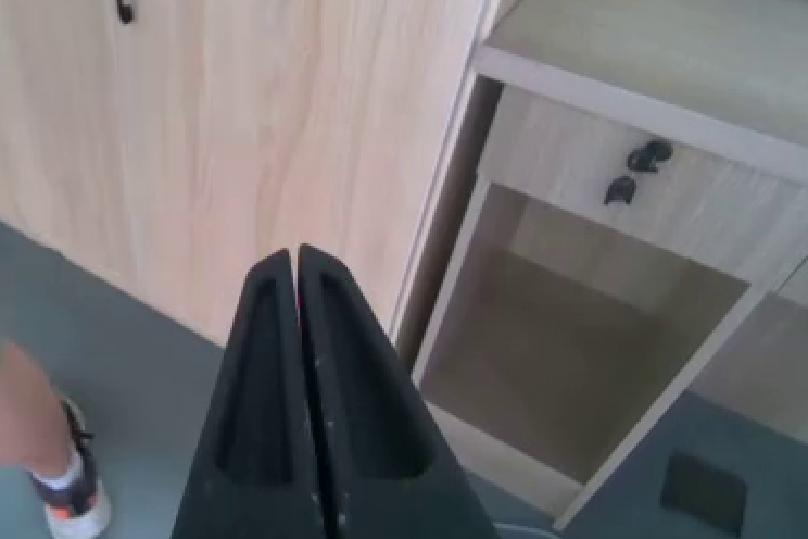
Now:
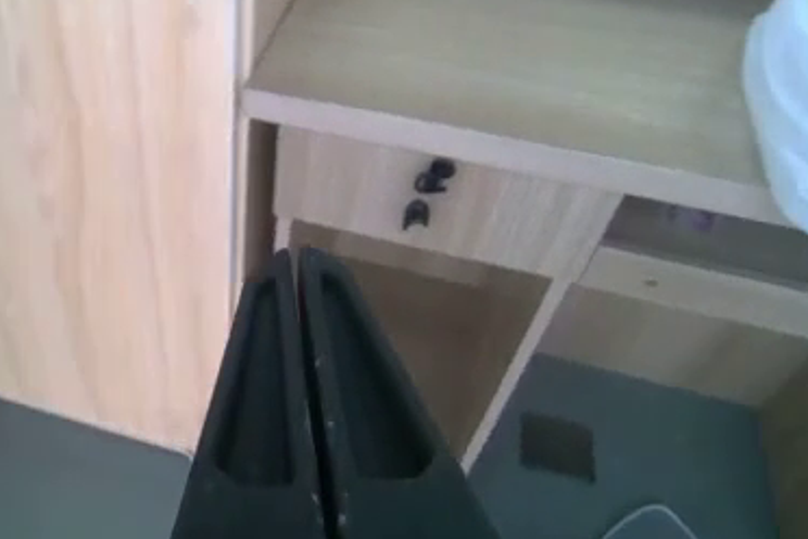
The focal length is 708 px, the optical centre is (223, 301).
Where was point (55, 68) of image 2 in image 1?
[311, 4]
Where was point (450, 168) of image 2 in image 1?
[667, 150]
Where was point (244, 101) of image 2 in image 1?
[477, 56]
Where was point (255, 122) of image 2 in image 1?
[482, 79]
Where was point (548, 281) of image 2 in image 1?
[744, 286]
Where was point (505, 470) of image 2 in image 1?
[639, 505]
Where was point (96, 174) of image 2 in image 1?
[320, 109]
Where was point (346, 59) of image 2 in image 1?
[583, 35]
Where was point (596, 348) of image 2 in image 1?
[771, 405]
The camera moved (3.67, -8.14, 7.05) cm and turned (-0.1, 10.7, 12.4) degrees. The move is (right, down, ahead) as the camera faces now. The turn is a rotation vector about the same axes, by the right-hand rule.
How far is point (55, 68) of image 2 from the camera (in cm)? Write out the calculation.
In image 1: (311, 4)
Lens distortion: small
Corrected for the turn = (311, 4) rotated by (0.1, -10.7, -12.4) degrees = (113, 4)
Parallax in y = 4 - 68 = -64 px
Pixels from centre = 4 - 301 = -297 px
Depth = (focal length · move down - pixels from centre · move ahead) / parallax = (708 · (-8.14) - (-297) · 7.05) / (-64) = (-5763.12 - (-2093.85)) / (-64) = -3669.27 / (-64) = 57.3 cm
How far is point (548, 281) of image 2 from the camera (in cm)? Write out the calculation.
In image 1: (744, 286)
Lens distortion: small
Corrected for the turn = (744, 286) rotated by (0.1, -10.7, -12.4) degrees = (551, 200)
Parallax in y = 200 - 281 = -81 px
Pixels from centre = 200 - 301 = -101 px
Depth = (focal length · move down - pixels from centre · move ahead) / parallax = (708 · (-8.14) - (-101) · 7.05) / (-81) = (-5763.12 - (-712.05)) / (-81) = -5051.07 / (-81) = 62.4 cm
